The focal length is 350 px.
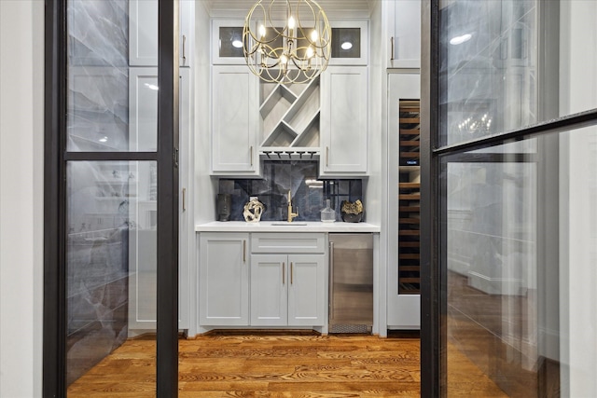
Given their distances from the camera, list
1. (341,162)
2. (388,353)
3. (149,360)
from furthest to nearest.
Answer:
(341,162)
(388,353)
(149,360)

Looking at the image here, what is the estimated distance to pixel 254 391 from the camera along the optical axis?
190 centimetres

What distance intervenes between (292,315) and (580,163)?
8.06 ft

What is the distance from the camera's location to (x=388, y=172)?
2734 millimetres

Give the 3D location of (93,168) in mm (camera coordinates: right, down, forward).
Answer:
(-589, -89, 1005)

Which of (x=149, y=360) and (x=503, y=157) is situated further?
(x=149, y=360)

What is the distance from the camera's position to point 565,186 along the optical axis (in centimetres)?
63

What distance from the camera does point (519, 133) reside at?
703mm

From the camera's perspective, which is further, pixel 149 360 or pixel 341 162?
pixel 341 162

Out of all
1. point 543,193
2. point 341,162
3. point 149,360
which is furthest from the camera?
point 341,162

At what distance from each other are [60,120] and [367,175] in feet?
7.96

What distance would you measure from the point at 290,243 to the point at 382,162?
97 cm

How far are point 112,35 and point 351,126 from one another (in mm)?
2251

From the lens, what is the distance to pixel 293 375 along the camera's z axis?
2.09 metres

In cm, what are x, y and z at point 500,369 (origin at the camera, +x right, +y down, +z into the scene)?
(46, 39, 80)

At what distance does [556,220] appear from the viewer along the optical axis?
660mm

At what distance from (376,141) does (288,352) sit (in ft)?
5.77

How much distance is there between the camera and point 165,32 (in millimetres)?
979

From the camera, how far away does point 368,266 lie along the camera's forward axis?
277 centimetres

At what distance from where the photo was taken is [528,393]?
718 millimetres

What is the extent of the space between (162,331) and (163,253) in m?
0.22

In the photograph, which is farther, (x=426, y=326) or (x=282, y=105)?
(x=282, y=105)

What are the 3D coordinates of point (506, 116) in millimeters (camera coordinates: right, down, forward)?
(452, -178, 758)
